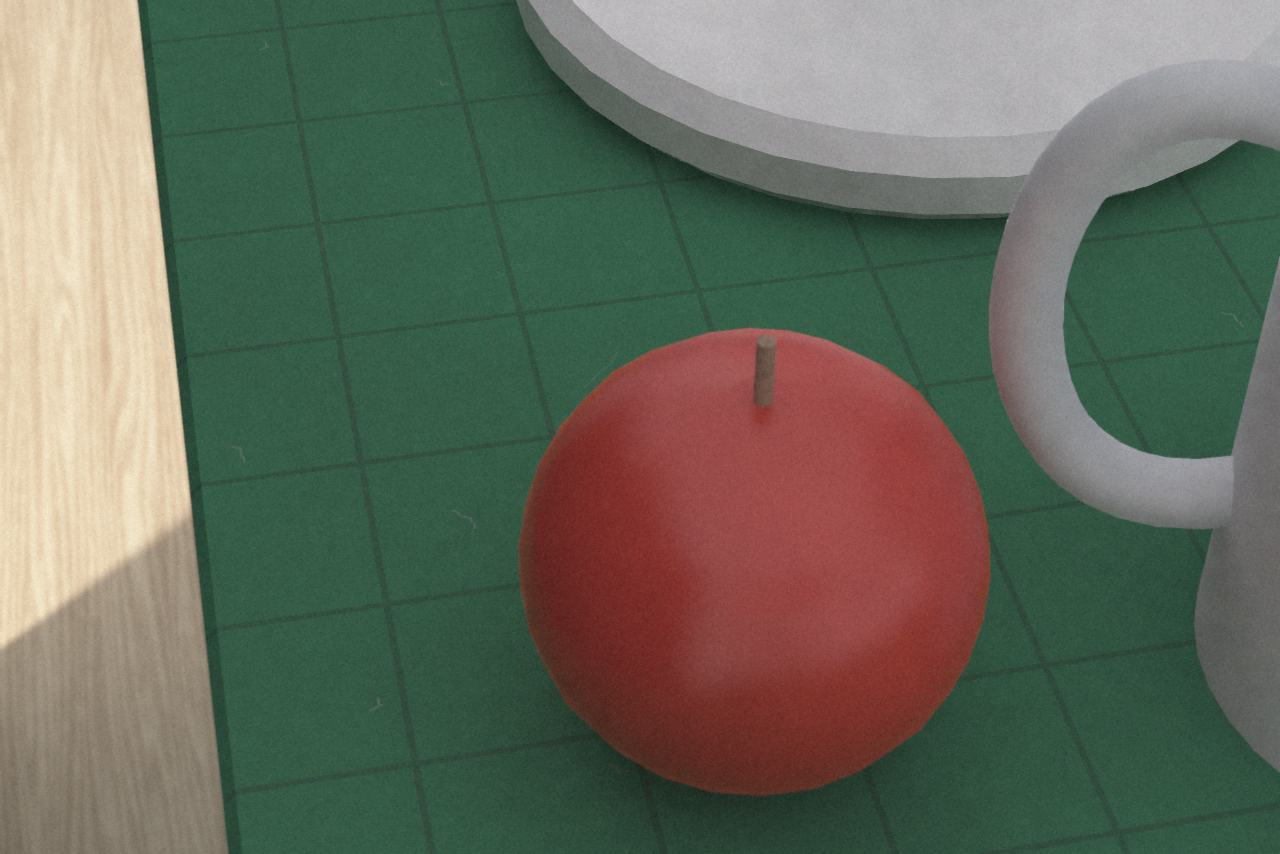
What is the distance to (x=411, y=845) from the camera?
33.3cm

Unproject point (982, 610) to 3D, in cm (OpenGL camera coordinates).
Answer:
(4.6, -2.4, -32.5)

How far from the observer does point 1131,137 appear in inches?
11.84

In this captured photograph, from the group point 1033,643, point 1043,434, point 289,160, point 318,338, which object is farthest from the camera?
point 289,160

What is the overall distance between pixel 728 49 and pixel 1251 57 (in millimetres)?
94

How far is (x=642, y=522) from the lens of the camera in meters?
0.305

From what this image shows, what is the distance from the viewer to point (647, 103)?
435mm

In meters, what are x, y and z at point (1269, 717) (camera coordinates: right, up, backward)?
(0.088, -0.040, -0.340)

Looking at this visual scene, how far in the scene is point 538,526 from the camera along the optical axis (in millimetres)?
319

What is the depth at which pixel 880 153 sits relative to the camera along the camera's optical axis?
1.384ft

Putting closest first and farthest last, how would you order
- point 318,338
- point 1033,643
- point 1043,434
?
point 1043,434
point 1033,643
point 318,338

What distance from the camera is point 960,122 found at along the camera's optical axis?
0.424m

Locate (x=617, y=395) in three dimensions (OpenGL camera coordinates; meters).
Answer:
(-0.003, 0.004, -0.320)

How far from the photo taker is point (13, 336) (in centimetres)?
180.1

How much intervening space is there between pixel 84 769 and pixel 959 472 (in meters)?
1.266

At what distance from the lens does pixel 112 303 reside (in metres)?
1.830

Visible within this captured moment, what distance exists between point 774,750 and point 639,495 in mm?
37

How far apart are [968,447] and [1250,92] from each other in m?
0.107

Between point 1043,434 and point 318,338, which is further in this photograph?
point 318,338

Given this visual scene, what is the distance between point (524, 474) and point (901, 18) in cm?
12.3

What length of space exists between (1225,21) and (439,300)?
15.5cm

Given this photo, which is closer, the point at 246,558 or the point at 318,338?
the point at 246,558
